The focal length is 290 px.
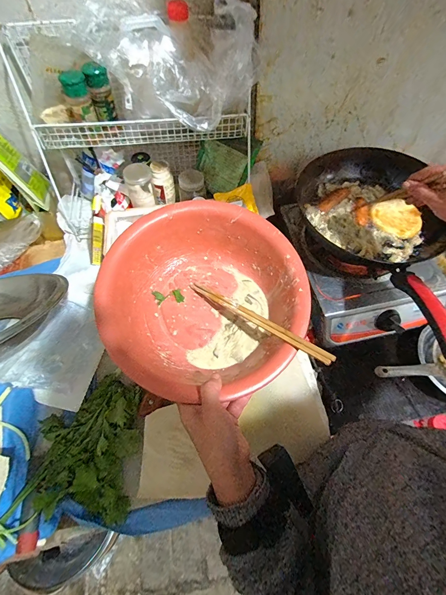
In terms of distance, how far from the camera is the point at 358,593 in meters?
0.192

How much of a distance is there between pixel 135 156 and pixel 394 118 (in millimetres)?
627

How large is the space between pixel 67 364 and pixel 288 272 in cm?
38.7

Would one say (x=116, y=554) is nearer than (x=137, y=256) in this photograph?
No

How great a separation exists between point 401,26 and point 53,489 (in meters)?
0.978

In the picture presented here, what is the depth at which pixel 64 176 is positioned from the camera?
714 mm

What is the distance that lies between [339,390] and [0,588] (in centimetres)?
134.8

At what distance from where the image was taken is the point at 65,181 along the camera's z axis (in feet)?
2.383

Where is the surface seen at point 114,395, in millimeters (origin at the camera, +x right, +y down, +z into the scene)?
(-172, 155, 468)

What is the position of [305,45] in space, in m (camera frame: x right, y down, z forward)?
(0.156, -0.475, 0.555)

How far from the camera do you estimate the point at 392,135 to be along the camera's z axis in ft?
2.448

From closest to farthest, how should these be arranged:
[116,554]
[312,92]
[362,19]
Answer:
[362,19] < [312,92] < [116,554]

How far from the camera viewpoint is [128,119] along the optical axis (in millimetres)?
540

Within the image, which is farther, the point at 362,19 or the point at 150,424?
the point at 362,19

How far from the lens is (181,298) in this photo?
46.6cm

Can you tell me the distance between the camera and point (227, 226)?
0.449m

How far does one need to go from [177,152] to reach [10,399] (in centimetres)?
59.7

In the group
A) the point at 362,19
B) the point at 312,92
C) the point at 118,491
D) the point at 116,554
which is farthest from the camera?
the point at 116,554

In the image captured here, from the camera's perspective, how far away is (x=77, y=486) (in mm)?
394

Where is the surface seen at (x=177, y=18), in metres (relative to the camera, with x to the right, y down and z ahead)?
(-0.071, -0.433, 0.458)

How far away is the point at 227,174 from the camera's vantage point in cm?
65.1

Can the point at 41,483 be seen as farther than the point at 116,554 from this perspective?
No

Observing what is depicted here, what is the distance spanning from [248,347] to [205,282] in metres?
0.125
